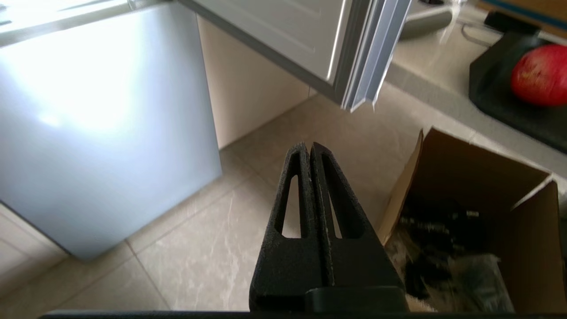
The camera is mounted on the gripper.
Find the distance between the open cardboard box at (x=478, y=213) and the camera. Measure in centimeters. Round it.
Around 119 cm.
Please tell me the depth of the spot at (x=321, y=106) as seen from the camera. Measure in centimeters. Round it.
Around 172 cm.
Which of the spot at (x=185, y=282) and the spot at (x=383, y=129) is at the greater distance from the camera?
The spot at (x=383, y=129).
